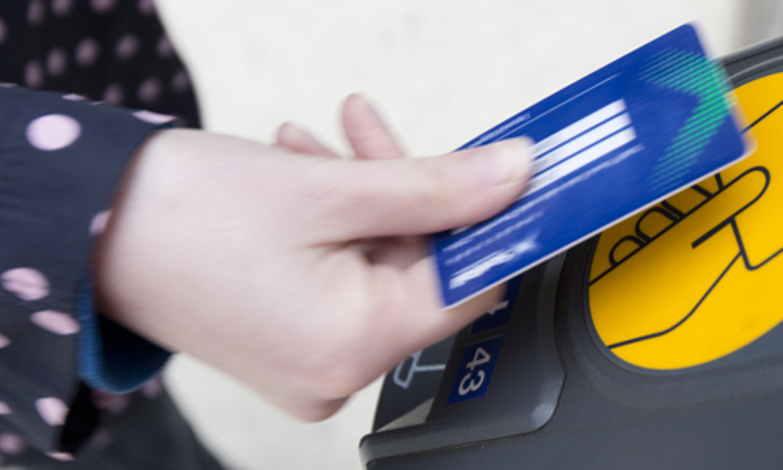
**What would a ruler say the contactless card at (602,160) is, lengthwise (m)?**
The longest side of the contactless card at (602,160) is approximately 0.084 meters.

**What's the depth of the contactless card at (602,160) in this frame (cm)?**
The estimated depth of the contactless card at (602,160) from the camera is 27.2 centimeters.

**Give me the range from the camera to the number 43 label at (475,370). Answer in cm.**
The number 43 label at (475,370) sits 32.5 centimeters from the camera.

